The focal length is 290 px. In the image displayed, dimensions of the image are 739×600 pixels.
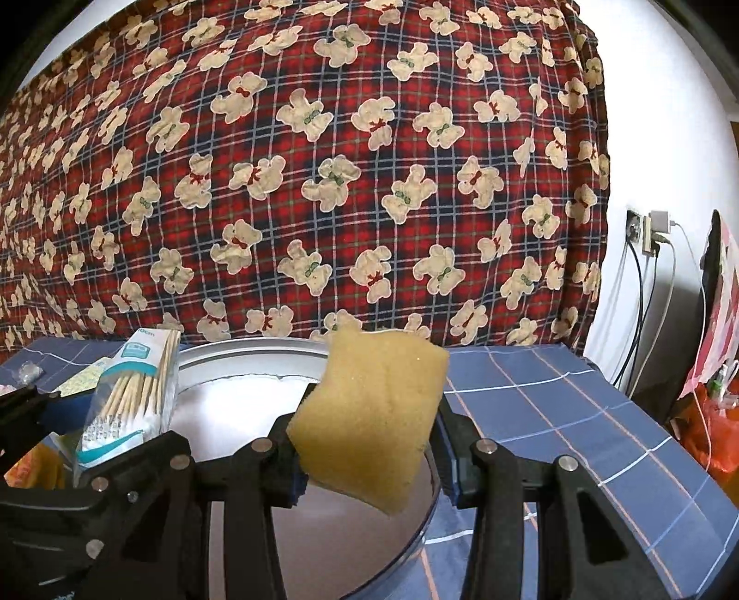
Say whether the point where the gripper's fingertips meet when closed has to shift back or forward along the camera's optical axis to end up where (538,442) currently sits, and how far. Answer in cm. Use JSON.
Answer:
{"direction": "forward", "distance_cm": 10.5}

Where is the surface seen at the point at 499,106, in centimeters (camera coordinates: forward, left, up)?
(30.7, -19.0, 31.8)

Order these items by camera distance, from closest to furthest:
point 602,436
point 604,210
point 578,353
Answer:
point 602,436 < point 604,210 < point 578,353

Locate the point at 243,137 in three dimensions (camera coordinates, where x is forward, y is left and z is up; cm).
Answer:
(28.0, 16.5, 23.0)

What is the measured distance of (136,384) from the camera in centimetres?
10.4

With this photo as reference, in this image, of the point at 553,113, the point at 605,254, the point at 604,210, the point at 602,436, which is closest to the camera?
the point at 602,436

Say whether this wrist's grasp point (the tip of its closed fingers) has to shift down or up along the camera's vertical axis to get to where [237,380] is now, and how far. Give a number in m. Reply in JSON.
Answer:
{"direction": "down", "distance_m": 0.033}

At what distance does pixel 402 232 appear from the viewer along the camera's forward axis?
1.218 ft

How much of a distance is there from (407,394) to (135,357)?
14.2cm

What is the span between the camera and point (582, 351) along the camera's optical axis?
0.457 metres

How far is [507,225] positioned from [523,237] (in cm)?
4.2

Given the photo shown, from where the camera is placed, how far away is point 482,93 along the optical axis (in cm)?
30.2

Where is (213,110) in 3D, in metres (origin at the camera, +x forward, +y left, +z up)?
(0.251, 0.208, 0.270)

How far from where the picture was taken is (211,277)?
0.345 meters

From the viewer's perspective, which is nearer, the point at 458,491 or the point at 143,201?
the point at 458,491

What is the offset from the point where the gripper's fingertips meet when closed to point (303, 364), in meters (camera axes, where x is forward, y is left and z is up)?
(0.170, 0.076, -0.014)

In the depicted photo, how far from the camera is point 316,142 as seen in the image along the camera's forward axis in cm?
30.5

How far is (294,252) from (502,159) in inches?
12.77

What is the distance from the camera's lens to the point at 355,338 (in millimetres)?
94

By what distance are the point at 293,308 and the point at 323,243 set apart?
100mm

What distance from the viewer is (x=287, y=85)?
0.852ft

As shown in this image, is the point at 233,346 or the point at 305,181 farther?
the point at 305,181

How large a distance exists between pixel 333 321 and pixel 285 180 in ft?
0.678

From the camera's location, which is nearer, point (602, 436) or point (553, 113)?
point (602, 436)

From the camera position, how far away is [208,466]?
0.222ft

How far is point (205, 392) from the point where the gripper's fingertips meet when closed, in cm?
22.2

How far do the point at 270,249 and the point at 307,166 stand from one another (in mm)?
119
